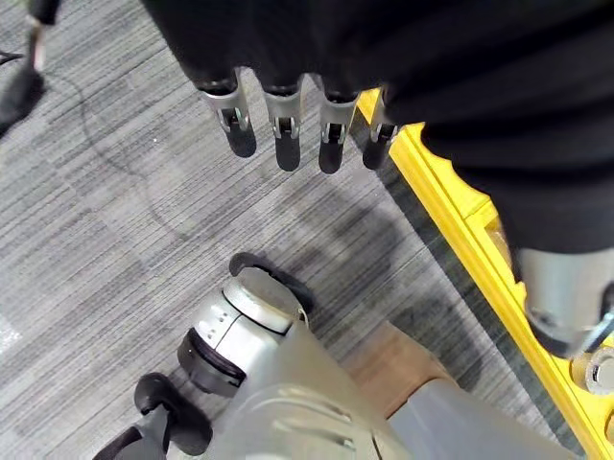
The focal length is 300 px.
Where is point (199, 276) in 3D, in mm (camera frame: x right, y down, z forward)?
(-213, 54, 561)

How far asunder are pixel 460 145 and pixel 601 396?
0.614m

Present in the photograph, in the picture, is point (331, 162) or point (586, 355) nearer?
point (331, 162)

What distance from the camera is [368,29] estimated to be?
0.156 ft

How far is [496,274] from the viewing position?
436 mm

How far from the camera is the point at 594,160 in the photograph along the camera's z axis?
4.4 centimetres

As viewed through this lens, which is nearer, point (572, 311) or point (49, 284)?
point (572, 311)

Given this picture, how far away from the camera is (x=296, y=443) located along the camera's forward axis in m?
0.138

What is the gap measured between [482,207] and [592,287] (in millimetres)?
409

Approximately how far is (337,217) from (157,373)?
44.9cm

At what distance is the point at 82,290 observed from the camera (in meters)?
0.529

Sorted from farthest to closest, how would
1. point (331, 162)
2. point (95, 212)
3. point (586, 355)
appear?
1. point (95, 212)
2. point (586, 355)
3. point (331, 162)

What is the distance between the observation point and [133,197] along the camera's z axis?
0.541 meters

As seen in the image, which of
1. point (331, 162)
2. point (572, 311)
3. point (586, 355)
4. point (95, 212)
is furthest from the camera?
point (95, 212)

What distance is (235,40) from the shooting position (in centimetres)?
6.2

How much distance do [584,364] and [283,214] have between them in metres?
0.535

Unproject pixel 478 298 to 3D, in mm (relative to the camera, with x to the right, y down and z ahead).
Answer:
(372, 114, 669)

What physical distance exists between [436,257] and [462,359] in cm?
23.8

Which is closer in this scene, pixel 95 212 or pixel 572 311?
pixel 572 311

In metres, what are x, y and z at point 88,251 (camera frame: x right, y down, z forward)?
(-0.397, 0.006, 0.532)

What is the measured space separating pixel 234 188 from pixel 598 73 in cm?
56.7

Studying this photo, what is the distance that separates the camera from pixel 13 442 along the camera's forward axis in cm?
50.6

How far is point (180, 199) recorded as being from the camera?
1.811 ft
